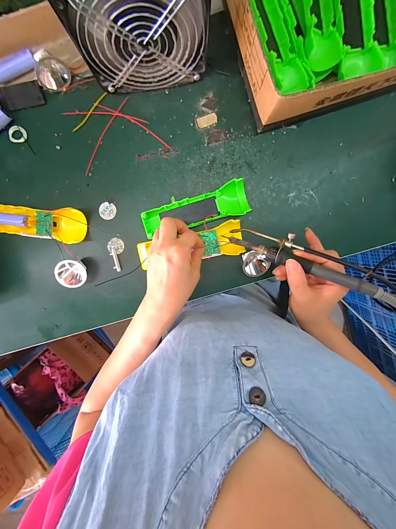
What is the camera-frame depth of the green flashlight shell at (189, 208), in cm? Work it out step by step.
Edge pixels: (141, 221), (245, 194)
Real span across the line of sight ≈ 16.6 cm
Span in the image = √((245 - 141)² + (221 - 194)²) = 107 px
Focal length ≈ 210 px
Depth = focal length · real span / span in the image = 210 · 16.6 / 107 = 32.6 cm
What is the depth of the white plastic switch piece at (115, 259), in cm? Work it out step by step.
Edge pixels: (112, 246), (118, 272)
Real span across the line of sight ≈ 4.3 cm
Span in the image = √((118 - 112)² + (272 - 246)²) = 27 px
Depth = focal length · real span / span in the image = 210 · 4.3 / 27 = 33.4 cm
